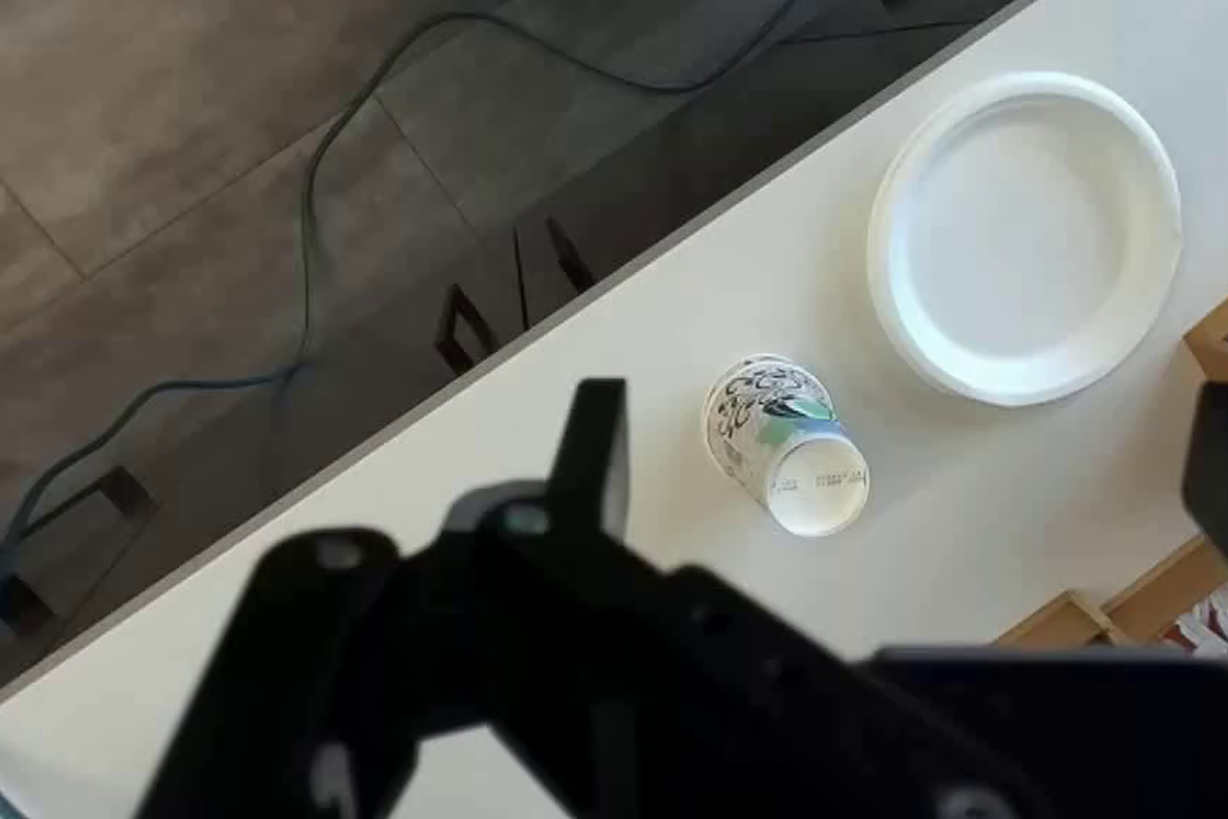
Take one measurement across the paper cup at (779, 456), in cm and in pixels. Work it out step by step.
Physical size ≈ 7.4 cm
Edge pixels: (747, 491), (831, 402)
Size in the image = √((831 − 747)² + (491 − 402)²) = 122 px
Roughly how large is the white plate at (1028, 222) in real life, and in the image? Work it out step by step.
Physical size ≈ 22.2 cm
Edge pixels: (975, 397), (1075, 76)
Size in the image = √((1075 − 975)² + (397 − 76)²) = 336 px
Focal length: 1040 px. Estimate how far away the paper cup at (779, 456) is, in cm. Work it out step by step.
Depth = focal length × physical size ÷ size in the image = 1040 × 7.4 ÷ 122 = 63.1 cm
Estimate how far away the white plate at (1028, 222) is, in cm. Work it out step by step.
Depth = focal length × physical size ÷ size in the image = 1040 × 22.2 ÷ 336 = 68.7 cm
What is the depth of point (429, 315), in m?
1.554
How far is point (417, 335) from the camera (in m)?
1.557
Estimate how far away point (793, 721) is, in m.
0.079
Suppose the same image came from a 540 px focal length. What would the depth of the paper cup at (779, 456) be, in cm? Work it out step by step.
Depth = focal length × physical size ÷ size in the image = 540 × 7.4 ÷ 122 = 32.8 cm
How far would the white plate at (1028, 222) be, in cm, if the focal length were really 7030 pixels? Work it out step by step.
Depth = focal length × physical size ÷ size in the image = 7030 × 22.2 ÷ 336 = 464.5 cm
